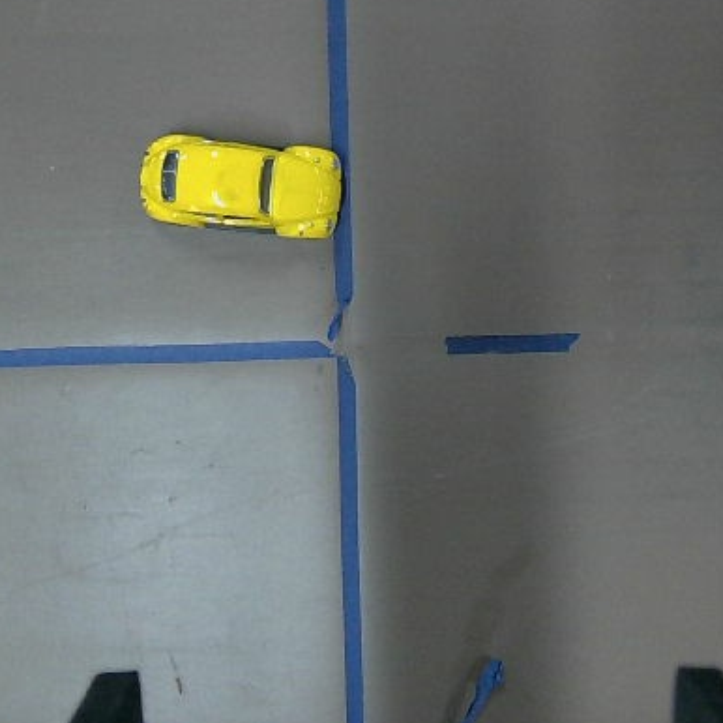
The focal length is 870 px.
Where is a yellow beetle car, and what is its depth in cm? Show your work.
Location: (201, 182)
Edge pixels: (142, 177), (339, 195)
Apparent span = √((339 − 142)² + (195 − 177)²) = 198 px
Physical span ≈ 10.4 cm
Distance = focal length × physical span ÷ apparent span = 870 × 10.4 ÷ 198 = 45.7 cm
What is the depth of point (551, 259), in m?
0.483
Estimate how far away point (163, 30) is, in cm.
47.1
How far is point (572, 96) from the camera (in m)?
0.473
